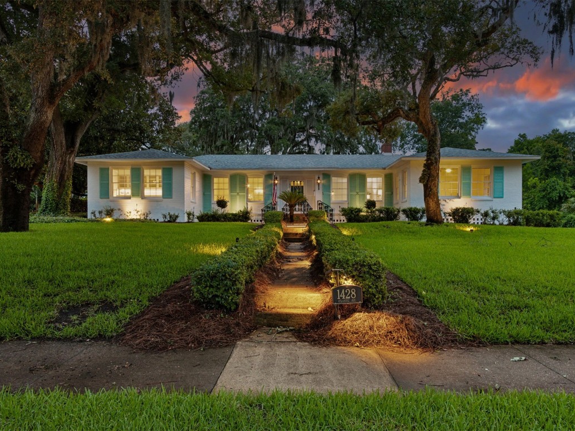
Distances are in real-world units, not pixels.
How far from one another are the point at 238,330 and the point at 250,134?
26.6m

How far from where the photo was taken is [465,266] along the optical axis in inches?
217

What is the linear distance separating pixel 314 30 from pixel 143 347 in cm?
854

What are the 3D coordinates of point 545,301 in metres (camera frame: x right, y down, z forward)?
(3.17, 1.05, 3.82)

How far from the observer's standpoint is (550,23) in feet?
24.2

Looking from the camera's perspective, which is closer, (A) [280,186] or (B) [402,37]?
(B) [402,37]

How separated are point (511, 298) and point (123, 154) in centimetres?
1680

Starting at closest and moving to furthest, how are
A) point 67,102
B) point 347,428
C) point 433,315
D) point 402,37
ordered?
point 347,428 < point 433,315 < point 402,37 < point 67,102

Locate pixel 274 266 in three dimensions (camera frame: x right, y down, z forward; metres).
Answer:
(-0.23, 0.95, 5.90)

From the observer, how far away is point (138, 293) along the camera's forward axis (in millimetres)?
4086

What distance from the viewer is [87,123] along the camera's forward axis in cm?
1502

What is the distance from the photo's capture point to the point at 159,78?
1149cm

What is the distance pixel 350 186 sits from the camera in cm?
1713

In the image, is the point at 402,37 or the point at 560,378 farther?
the point at 402,37

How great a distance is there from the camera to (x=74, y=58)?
8915 mm

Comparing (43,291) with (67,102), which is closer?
(43,291)

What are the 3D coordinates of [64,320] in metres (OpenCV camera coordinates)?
(-2.37, 1.12, 3.42)

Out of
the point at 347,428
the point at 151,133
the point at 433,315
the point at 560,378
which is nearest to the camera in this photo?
the point at 347,428

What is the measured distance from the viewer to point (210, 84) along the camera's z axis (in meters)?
13.0

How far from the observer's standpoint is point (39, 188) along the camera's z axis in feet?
77.8

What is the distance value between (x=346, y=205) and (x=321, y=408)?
15.8 meters

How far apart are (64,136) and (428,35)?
613 inches

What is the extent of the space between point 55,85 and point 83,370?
362 inches
